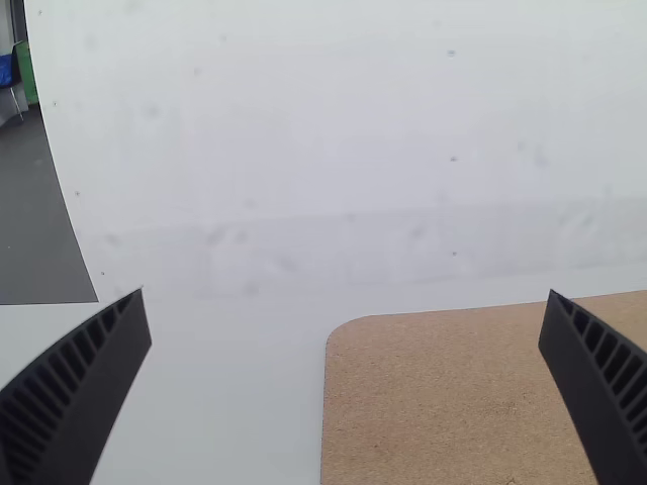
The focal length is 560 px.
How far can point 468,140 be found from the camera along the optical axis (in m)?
0.644

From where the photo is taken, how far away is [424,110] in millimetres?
621

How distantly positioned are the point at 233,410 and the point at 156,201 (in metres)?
0.376

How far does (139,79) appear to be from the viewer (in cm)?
58.3

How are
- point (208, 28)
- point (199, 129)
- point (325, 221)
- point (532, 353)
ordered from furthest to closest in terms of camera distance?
point (325, 221), point (199, 129), point (208, 28), point (532, 353)

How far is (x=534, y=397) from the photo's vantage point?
1.224 feet

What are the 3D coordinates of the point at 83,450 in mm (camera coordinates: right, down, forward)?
(-48, 36, 85)

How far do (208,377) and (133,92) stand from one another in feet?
1.190

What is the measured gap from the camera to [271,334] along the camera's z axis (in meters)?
0.466

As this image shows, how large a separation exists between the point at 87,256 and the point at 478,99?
22.48 inches

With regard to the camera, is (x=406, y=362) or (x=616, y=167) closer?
(x=406, y=362)

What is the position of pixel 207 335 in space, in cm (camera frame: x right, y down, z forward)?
(-12.3, 7.3, 47.0)

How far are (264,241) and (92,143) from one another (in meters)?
0.266

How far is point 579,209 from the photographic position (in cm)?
70.2

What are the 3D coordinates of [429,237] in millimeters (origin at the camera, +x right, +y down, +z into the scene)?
(105, -19, 725)

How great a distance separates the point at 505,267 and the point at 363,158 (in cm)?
26.2

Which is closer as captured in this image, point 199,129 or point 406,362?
point 406,362

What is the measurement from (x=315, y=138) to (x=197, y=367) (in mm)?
315

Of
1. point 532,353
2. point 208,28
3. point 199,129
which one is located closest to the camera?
point 532,353

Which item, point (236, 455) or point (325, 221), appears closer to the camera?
point (236, 455)

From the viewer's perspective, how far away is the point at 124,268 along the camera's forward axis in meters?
0.742

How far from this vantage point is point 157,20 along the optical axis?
54.1 cm

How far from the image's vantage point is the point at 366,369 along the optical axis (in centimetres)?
42.0
